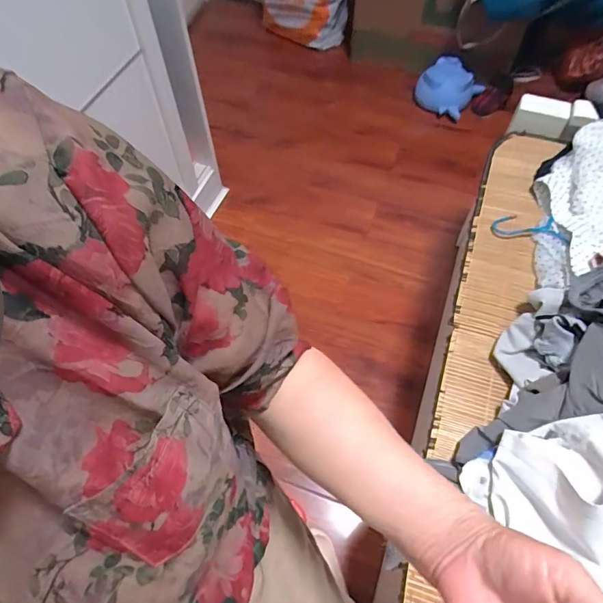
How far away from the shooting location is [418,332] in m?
1.163

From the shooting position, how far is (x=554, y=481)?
535 millimetres

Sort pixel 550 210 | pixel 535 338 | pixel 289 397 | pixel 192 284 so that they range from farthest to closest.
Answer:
pixel 550 210, pixel 535 338, pixel 289 397, pixel 192 284

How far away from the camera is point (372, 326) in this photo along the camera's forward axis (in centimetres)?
123.0

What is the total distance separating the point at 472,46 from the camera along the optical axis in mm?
1560

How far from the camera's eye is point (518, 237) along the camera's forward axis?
837mm

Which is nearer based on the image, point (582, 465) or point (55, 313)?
point (55, 313)

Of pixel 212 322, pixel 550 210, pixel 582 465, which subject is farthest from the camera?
pixel 550 210

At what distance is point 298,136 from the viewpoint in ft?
4.964

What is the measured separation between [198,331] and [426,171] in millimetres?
1446

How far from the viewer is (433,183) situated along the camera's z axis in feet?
5.081

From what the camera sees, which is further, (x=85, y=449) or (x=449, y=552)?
(x=449, y=552)

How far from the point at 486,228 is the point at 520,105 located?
30.4 cm

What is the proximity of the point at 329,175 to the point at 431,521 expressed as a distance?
1.298 m

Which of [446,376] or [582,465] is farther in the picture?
[446,376]

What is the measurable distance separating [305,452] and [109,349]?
0.198m

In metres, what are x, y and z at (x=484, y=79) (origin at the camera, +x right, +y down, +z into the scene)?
(0.695, -0.844, 1.706)

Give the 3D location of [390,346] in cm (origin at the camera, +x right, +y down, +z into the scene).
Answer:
(23.7, 12.1, 119.4)

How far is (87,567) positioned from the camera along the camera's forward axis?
24.0 cm

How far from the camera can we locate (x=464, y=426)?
2.176ft

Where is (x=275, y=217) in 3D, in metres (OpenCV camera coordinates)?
(-0.077, -0.251, 1.347)

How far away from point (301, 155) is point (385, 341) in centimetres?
69.5

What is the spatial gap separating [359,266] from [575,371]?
0.765 meters
